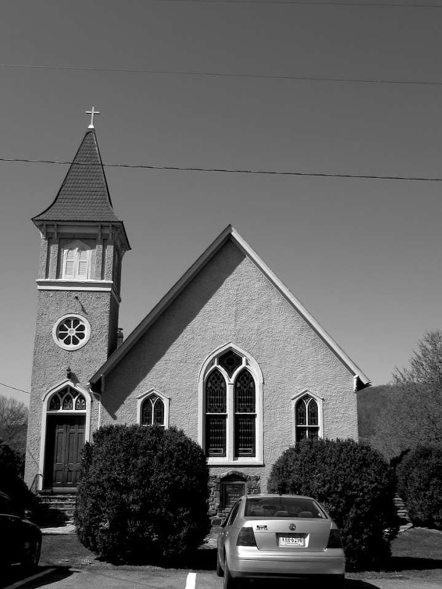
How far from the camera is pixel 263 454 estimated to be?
19.5 meters

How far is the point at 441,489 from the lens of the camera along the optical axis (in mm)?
18947

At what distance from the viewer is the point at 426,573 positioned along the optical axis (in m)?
12.0

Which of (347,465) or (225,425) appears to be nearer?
(347,465)

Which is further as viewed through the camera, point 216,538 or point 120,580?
point 216,538

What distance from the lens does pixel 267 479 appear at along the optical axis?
63.3ft

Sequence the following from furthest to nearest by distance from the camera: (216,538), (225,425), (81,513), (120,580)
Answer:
(225,425) > (216,538) > (81,513) > (120,580)

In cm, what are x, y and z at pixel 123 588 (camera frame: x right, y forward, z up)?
(-150, 966, -453)

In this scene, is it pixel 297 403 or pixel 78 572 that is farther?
pixel 297 403

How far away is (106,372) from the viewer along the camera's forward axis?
766 inches

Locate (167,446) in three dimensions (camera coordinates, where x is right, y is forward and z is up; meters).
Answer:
(-1.06, 12.58, -3.01)

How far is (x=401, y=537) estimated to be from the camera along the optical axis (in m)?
17.5

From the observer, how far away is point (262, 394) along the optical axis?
19868 millimetres

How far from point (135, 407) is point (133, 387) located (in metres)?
0.61

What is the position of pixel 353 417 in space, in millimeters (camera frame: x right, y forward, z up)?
(4113, 19785, -3826)

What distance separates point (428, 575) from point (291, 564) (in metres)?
4.88

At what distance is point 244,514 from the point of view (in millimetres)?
9210

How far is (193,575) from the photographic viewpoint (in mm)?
11132

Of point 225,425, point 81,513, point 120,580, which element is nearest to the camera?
point 120,580

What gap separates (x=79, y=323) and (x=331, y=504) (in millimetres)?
12347

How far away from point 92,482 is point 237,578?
465 cm

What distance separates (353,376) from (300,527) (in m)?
11.9

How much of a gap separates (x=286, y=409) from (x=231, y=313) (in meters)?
3.49
